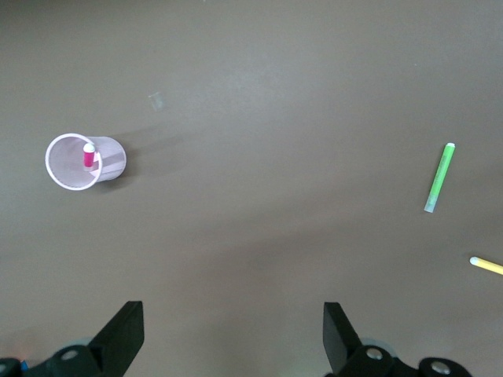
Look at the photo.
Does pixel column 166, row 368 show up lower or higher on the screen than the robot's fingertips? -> lower
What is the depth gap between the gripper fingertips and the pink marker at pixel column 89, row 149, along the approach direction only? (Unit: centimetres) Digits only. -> 30.5
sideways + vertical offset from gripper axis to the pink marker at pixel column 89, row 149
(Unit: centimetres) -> left: 23.9; up: 10.0
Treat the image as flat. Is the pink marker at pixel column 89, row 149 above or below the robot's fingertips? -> above
